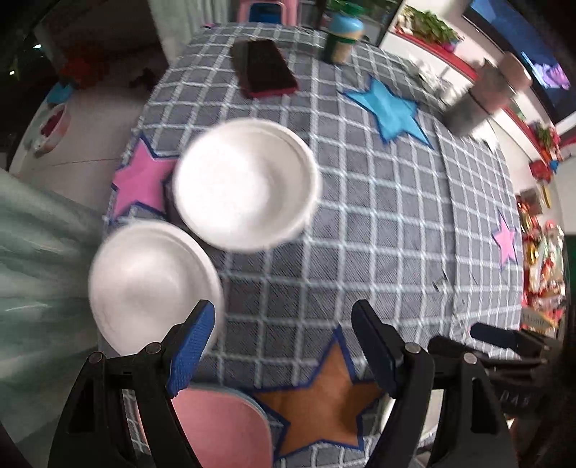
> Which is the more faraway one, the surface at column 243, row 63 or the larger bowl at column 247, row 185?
surface at column 243, row 63
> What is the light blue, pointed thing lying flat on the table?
It is a light blue star shape on the tablecloth.
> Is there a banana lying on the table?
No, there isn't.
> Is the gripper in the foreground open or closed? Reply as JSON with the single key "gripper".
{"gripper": "open"}
